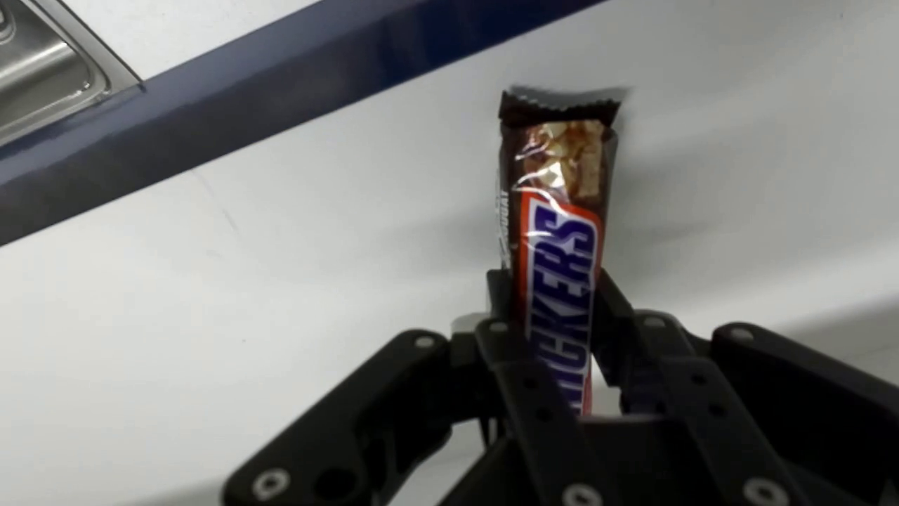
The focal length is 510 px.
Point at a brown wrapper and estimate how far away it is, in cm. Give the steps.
Position in the image: (560, 141)
Edge pixels: (501, 249), (600, 257)
Size in pixels = sqrt((600 - 501)^2 + (257 - 249)^2) = 99 px
True size ≈ 2.8 cm
Distance = focal length * true size / size in pixels = 510 * 2.8 / 99 = 14.4 cm
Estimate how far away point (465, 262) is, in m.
0.199
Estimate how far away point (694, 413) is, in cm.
8.7
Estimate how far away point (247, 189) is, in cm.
16.2
